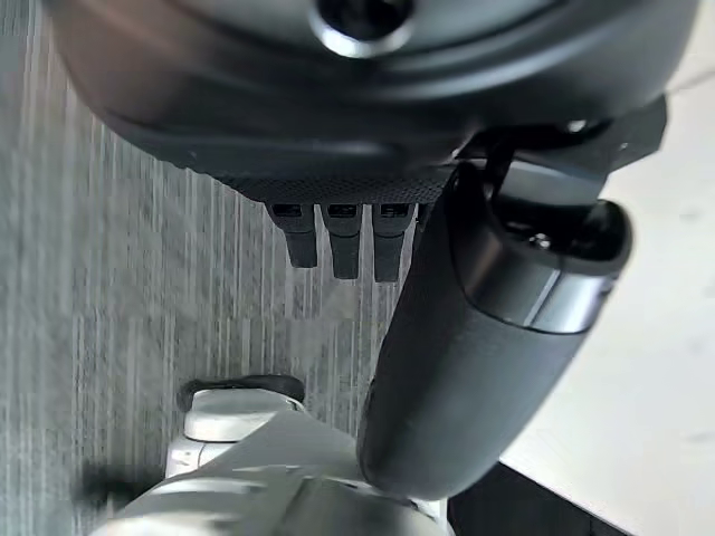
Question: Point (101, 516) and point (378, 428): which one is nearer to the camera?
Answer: point (378, 428)

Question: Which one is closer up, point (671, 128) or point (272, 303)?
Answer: point (671, 128)

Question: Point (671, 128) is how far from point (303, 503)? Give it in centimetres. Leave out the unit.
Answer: 41.2

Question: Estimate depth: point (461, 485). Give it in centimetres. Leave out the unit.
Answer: 8.4

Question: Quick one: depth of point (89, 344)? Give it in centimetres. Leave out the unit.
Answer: 52.3

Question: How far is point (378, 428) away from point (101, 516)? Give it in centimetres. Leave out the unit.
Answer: 70.0

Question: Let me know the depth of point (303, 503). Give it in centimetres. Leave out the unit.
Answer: 10.3

